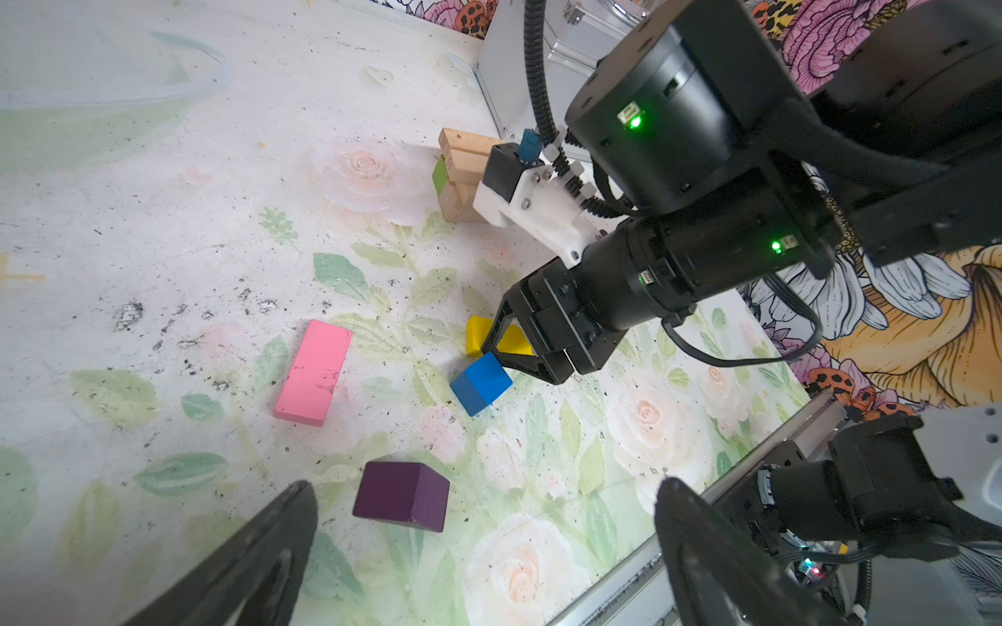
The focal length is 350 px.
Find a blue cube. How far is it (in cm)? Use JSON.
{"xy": [481, 383], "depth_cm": 25.8}
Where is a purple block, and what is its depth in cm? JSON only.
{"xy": [402, 496], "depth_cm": 20.5}
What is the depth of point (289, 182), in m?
0.302
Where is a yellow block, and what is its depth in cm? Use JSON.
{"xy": [475, 337], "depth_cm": 29.5}
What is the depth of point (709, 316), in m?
0.506
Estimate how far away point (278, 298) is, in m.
0.252
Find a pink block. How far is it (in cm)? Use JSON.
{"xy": [308, 392], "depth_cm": 21.8}
